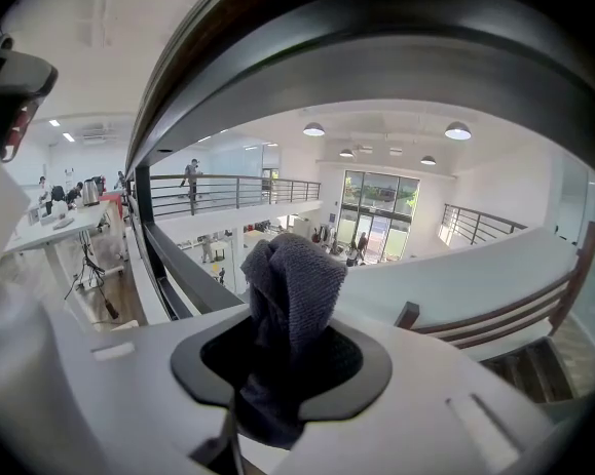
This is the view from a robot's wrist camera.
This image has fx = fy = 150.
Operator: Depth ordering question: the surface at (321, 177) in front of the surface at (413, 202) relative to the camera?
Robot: no
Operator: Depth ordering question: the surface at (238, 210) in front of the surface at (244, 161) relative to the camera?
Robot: yes
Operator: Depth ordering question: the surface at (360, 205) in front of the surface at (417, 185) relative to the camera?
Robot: no
